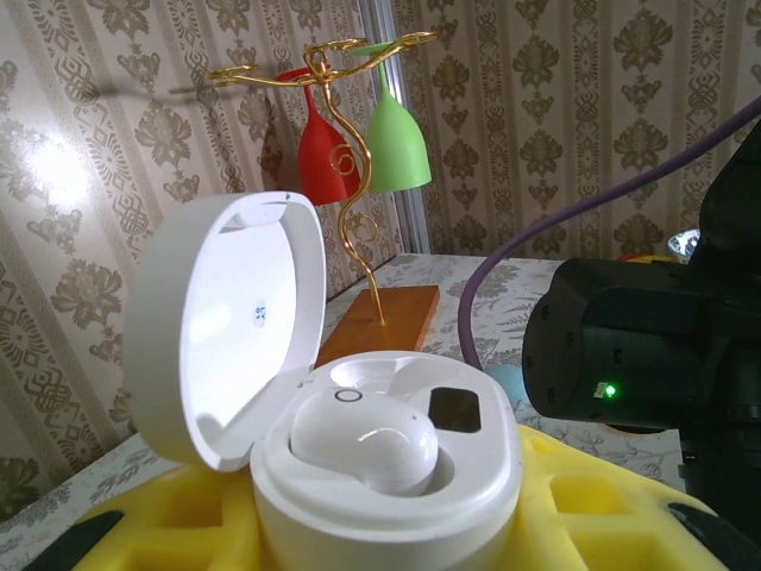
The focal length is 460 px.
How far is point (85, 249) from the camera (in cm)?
47.1
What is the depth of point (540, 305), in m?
0.223
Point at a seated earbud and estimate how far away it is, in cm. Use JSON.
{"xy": [371, 437], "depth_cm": 6.1}
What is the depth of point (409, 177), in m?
0.580
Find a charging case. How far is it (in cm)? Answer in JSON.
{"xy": [226, 309], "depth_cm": 7.8}
